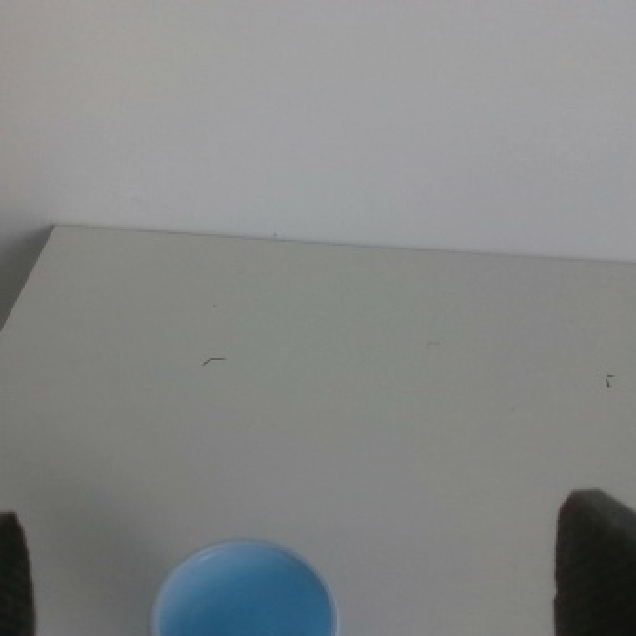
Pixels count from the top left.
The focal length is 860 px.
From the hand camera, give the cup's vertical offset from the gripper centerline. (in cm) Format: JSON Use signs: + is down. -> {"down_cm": 17.3}
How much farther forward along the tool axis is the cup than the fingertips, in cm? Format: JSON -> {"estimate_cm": 20.1}
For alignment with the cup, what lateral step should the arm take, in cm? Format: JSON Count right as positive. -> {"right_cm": -1.8}
